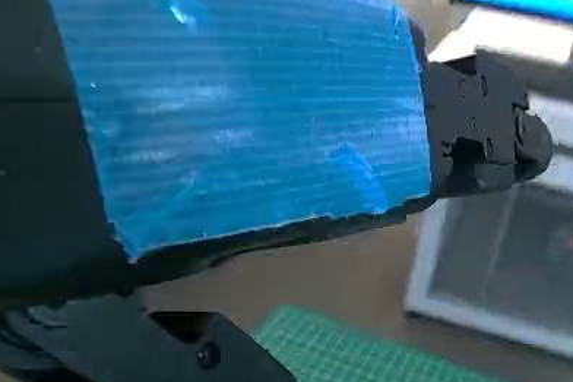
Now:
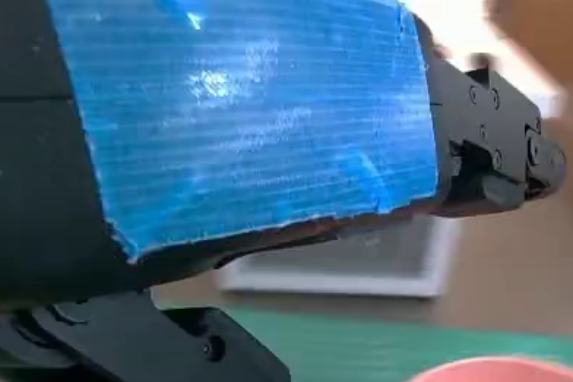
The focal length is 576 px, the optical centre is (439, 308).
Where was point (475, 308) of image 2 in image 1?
out of view
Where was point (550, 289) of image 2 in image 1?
out of view
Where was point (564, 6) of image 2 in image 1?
out of view
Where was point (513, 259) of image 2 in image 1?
out of view
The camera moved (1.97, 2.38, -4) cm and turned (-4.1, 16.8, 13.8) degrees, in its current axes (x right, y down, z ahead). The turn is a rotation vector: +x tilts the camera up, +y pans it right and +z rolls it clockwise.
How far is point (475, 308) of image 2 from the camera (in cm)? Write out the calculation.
Same point in image 1: out of view, so can't triangulate
Estimated depth ≈ 185.5 cm
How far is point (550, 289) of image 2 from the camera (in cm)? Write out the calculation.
Same point in image 1: out of view, so can't triangulate
Estimated depth ≈ 203.9 cm
